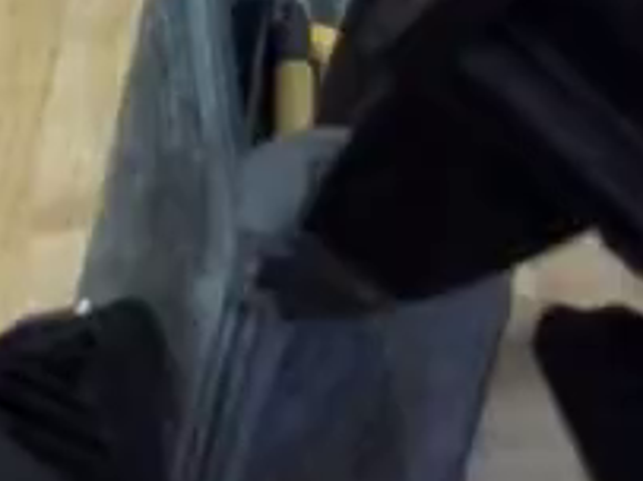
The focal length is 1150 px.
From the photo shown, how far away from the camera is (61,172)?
34.4 centimetres

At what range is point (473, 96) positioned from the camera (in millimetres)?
114

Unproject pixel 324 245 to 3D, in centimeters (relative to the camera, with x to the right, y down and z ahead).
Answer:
(0.0, 0.1, 14.6)

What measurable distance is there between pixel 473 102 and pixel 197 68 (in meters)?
0.098

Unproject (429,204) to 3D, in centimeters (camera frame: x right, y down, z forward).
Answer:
(1.1, -0.4, 13.3)

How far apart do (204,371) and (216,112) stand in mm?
48

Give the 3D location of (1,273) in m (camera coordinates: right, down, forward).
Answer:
(-0.089, 0.009, 0.315)

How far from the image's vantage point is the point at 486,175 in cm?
12.5

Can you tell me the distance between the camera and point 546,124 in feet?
0.377

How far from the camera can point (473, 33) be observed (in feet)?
0.363

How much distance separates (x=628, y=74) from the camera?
113mm

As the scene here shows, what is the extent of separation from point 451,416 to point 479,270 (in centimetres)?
10.4

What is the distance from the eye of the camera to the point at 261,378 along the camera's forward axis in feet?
0.623

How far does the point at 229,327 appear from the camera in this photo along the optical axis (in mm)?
183

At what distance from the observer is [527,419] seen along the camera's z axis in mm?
288

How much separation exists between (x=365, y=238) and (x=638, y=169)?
0.035 metres
